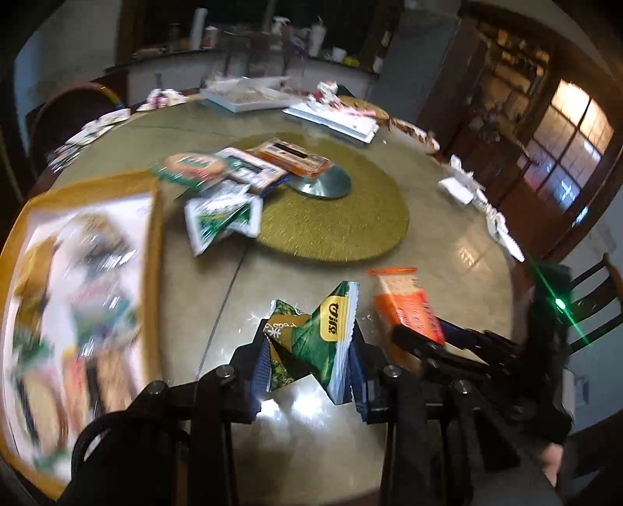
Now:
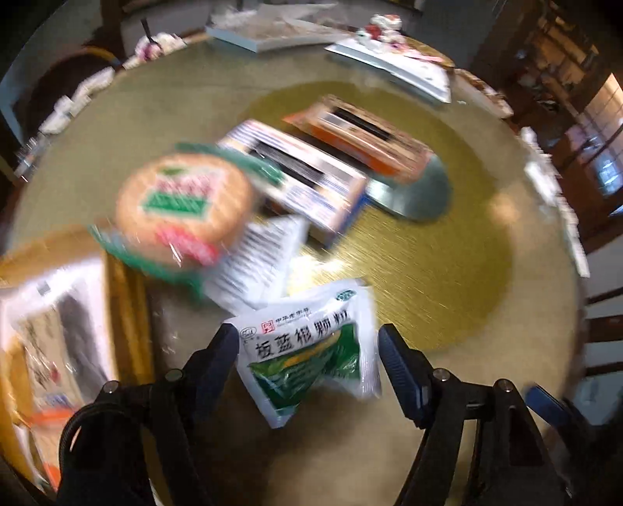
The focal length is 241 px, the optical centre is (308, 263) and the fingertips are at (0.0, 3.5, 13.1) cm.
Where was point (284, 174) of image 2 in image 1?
[242, 168]
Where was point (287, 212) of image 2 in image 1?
[241, 182]
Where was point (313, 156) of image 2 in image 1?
[258, 162]
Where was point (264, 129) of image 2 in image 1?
[234, 151]
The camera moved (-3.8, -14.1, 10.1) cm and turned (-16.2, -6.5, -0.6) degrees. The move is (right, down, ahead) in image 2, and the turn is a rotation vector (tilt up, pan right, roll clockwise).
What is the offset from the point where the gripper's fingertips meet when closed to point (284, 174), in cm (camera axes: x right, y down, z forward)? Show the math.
Same point in image 1: (242, 168)
Lens distortion: too large to triangulate
Depth: about 14.2 cm
Right of the camera: about -1.5 cm
Down from the camera: about -5.5 cm
From the fingertips = (right, down, depth) - fingertips = (-1.5, -5.5, 14.2) - (0.0, 3.5, 13.1) = (-1.5, -9.0, 1.1) cm
Between the fingers? no
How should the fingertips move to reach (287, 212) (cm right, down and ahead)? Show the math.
Same point in image 1: (241, 182)
Lens distortion: too large to triangulate
Depth: about 13.7 cm
Right of the camera = (x - centre x) * depth / focal length = (287 - 308) * 13.7 / 241 = -1.2 cm
Down from the camera = (y - centre y) * depth / focal length = (212 - 263) * 13.7 / 241 = -2.9 cm
From the fingertips = (right, down, depth) - fingertips = (-1.2, -2.9, 13.7) - (0.0, 3.5, 13.1) = (-1.2, -6.4, 0.6) cm
Between the fingers? no
